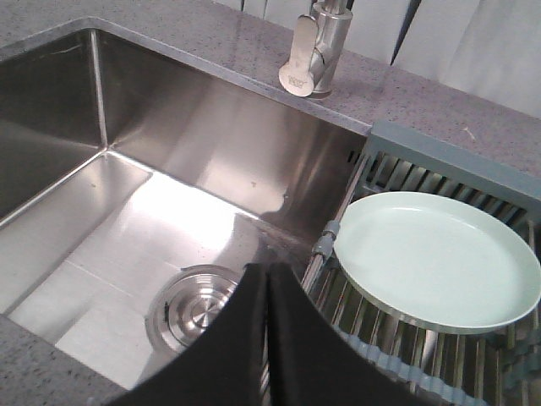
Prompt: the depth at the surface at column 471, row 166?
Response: roughly 43 centimeters

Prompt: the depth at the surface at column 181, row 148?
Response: roughly 59 centimeters

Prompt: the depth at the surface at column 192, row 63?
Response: roughly 51 centimeters

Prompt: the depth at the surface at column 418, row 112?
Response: roughly 50 centimeters

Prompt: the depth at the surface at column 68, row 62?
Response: roughly 52 centimeters

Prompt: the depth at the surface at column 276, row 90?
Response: roughly 48 centimeters

